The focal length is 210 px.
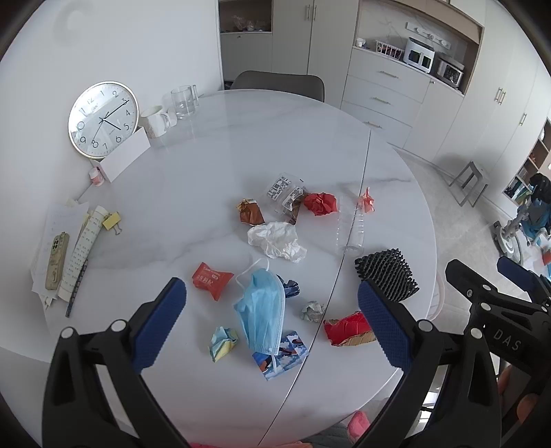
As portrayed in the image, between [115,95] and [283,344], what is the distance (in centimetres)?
79.3

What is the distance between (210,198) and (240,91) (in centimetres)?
70.4

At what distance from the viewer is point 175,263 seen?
0.385 m

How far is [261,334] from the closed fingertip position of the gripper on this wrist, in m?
0.188

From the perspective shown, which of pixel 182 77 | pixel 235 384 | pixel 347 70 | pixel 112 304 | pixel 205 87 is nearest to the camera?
pixel 235 384

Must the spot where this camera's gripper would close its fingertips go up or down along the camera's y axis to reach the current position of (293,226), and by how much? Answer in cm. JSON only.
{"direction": "up", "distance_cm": 3.3}

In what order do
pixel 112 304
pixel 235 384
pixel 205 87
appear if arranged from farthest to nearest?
pixel 205 87 → pixel 112 304 → pixel 235 384

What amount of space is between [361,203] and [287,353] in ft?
1.202

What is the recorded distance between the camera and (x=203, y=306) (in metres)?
0.342

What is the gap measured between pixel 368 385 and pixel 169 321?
1.188ft

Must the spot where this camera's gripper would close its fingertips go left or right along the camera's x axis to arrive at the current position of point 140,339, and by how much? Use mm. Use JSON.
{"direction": "left", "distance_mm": 52}

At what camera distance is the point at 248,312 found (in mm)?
279

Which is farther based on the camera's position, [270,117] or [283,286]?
[270,117]

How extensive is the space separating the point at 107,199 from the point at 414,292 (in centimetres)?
80.4

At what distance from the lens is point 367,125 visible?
190.4cm

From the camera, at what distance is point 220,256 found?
398mm

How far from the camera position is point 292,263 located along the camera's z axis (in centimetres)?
39.5

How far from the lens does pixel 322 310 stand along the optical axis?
1.128 ft

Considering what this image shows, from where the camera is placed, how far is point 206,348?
300 millimetres

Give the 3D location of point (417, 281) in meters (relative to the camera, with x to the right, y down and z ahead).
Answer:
(0.318, 0.122, 0.370)

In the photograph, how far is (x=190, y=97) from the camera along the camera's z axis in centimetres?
67.9

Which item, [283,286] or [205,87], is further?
[205,87]

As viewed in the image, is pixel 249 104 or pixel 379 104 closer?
pixel 249 104

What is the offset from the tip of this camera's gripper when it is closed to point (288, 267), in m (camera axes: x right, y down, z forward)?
(0.031, 0.045, 0.258)

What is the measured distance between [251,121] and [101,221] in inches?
22.76

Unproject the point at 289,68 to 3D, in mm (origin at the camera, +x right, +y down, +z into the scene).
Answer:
(182, -1623, 1750)

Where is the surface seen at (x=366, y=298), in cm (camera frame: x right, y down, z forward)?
(5.2, 4.0, 10.3)
